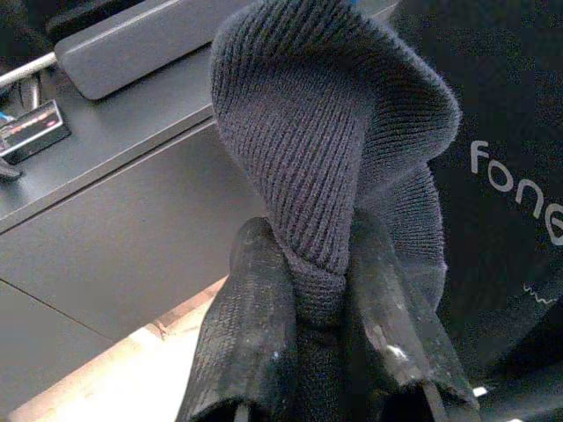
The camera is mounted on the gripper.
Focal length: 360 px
Tell me the distance between the camera and the dark knitted garment seen at (x=330, y=140). No need to be exact. Spell it out.
Seven centimetres
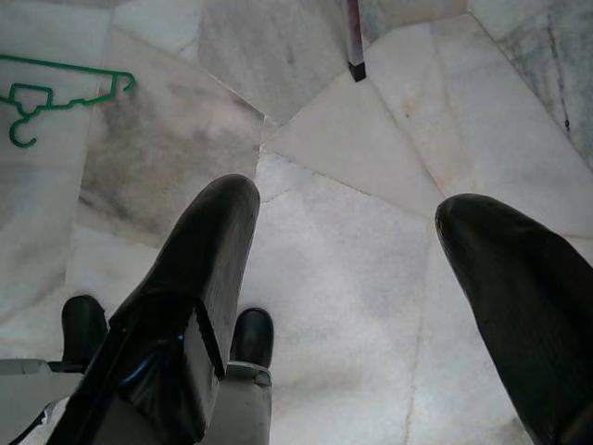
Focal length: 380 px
Tell me the distance between the camera and the point at (x=449, y=187). No need to be exact. Spell it out.
Sixty-eight centimetres
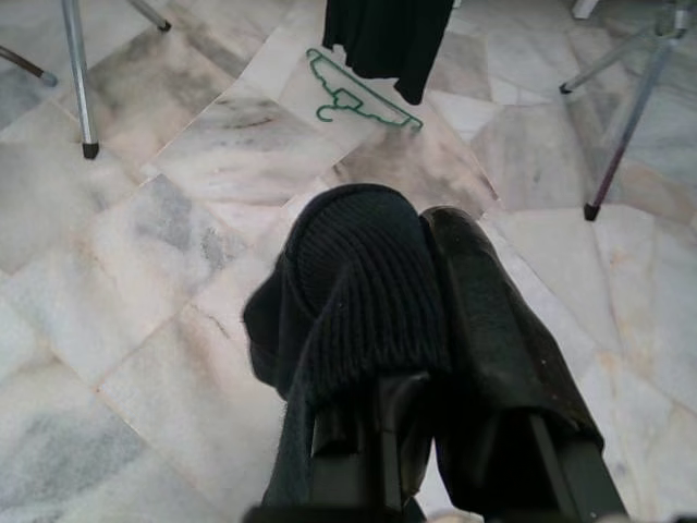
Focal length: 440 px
Tell me the distance between the camera and the point at (x=662, y=55). No need to be exact. Spell it out.
Seventy-nine centimetres
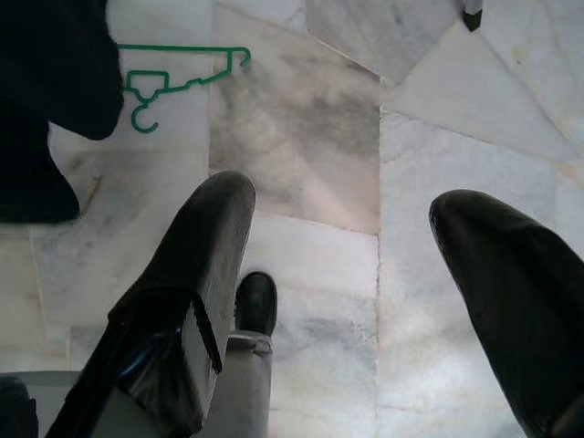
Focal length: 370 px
Tell me the distance between the camera and the point at (x=255, y=310). No need to be exact. Spell it out.
Sixty-one centimetres
